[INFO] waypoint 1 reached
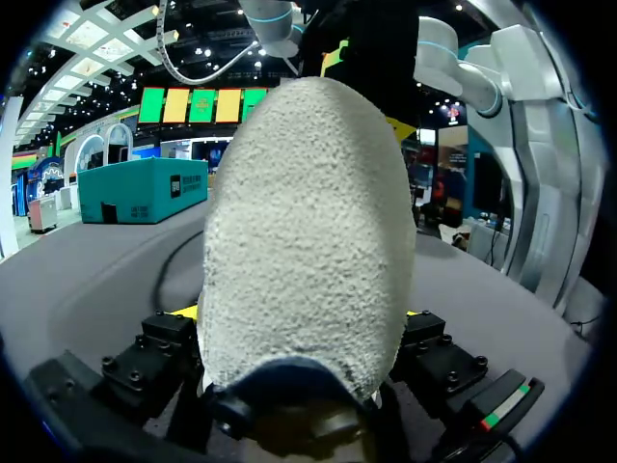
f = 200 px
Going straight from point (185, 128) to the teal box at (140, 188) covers 210.5in.
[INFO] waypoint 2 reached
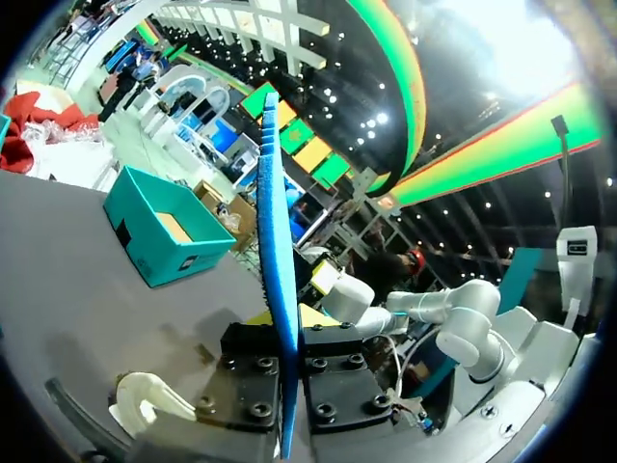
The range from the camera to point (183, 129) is 177.6in.
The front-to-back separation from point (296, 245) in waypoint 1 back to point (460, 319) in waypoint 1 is 3.1in.
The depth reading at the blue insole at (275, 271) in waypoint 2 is 2.6in.
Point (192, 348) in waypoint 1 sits 2.6in from the camera.
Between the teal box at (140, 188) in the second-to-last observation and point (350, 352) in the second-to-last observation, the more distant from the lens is the teal box at (140, 188) in the second-to-last observation.
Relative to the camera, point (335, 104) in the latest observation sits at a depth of 220.2in.
